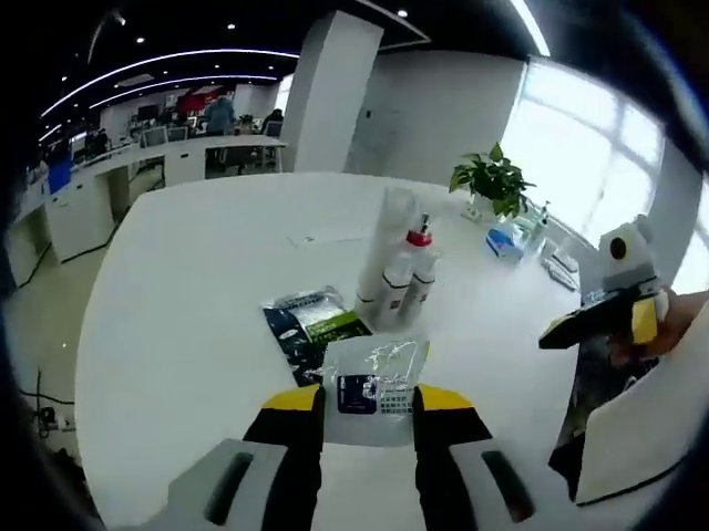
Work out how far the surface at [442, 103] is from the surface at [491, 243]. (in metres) Measured in 3D, the distance from the surface at [442, 103] to the surface at [491, 243] is 2.459 m.
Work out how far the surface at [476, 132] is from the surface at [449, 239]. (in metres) Measured in 3D, the distance from the surface at [476, 132] to the surface at [449, 239] is 2.184 m.
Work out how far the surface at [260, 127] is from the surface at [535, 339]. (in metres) Measured in 3D, the distance from the surface at [260, 127] to the surface at [535, 339] is 4.898 m.
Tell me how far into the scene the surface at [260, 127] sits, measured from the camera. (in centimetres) The camera is separated from the surface at [260, 127] by 343.1 cm.
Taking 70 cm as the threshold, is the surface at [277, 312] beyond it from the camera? no
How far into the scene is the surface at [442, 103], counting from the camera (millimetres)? The range from the camera to the surface at [442, 103] is 2085 mm.
